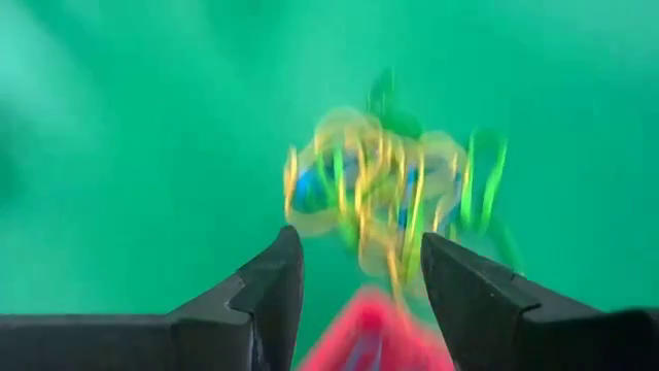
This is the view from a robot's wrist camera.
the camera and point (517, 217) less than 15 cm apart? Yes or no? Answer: No
